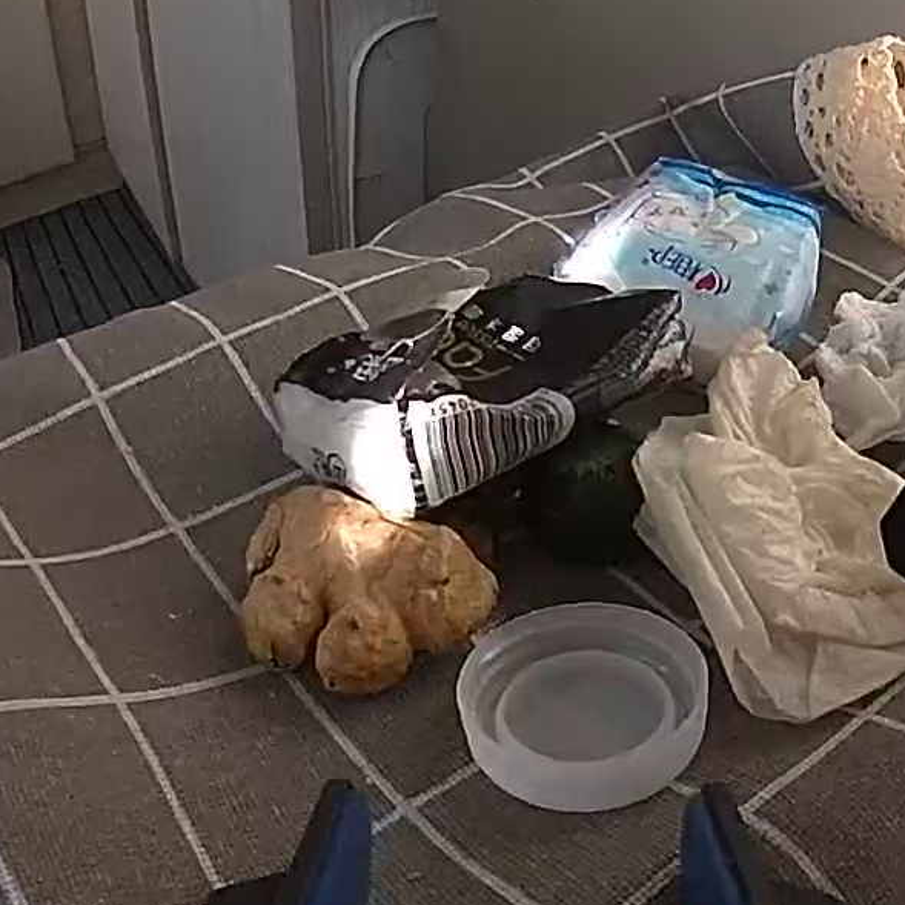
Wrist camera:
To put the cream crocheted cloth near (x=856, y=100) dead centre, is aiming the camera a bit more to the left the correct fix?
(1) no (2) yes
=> 1
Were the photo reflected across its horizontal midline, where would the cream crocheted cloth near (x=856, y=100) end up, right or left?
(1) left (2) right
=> 2
